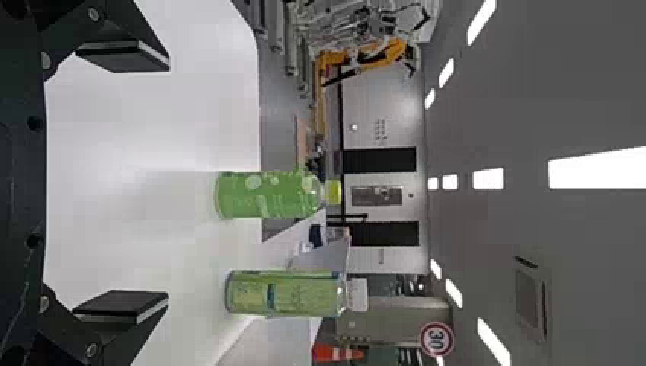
Operator: Give me the depth of the surface at (498, 166).
Robot: around 460 centimetres
Operator: The surface at (439, 48) or the surface at (230, 19), farther from camera?
Robot: the surface at (439, 48)
Operator: If you stretched a string from the surface at (498, 166) straight to the surface at (553, 311), how long would it be?
Robot: around 206 centimetres
Operator: how far away is the surface at (553, 311) from the camera in this shot
Robot: around 320 centimetres
Operator: Give the depth of the surface at (392, 182) relative to the camera.
Robot: around 1077 centimetres
Operator: need distance the surface at (230, 19) to the surface at (485, 57)
Robot: around 558 centimetres
Operator: i need the depth for the surface at (485, 57)
Robot: around 509 centimetres
Operator: What depth does the camera see the surface at (303, 136) at?
Robot: around 506 centimetres
